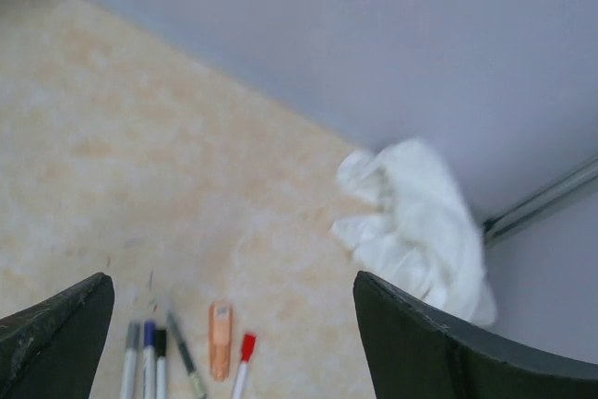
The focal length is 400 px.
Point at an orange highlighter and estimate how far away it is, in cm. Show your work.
Position in the image: (221, 311)
Endpoints: (218, 381), (221, 302)
Size in pixels = √((221 - 218)² + (381 - 302)²) = 79 px
True size ≈ 8.6 cm
Depth = focal length · true size / size in pixels = 400 · 8.6 / 79 = 43.5 cm
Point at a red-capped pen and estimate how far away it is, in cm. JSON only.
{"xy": [248, 342], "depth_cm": 46.1}
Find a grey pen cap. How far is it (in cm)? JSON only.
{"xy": [134, 327], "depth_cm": 44.8}
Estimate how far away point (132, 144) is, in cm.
56.0
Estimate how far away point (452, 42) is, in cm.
50.6
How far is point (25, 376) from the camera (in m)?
0.087
